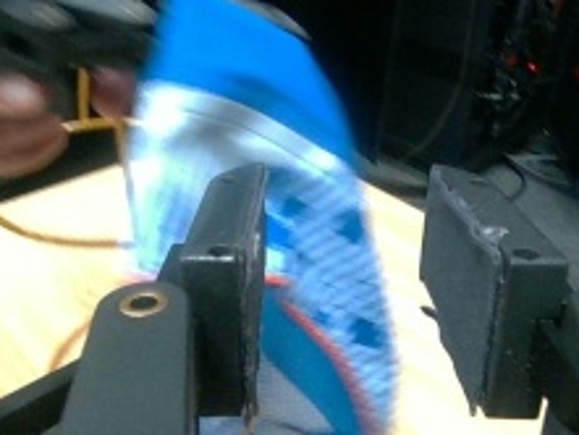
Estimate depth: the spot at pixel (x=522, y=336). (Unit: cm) About 7.7 centimetres.
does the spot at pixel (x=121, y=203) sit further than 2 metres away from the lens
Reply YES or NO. NO.
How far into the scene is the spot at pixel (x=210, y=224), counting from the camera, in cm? About 8.1 centimetres.
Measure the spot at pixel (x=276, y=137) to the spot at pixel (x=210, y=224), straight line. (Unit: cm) About 6.9 centimetres.
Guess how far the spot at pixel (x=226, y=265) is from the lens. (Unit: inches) About 2.8 inches.
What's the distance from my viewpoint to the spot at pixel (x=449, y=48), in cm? About 149.0 centimetres.
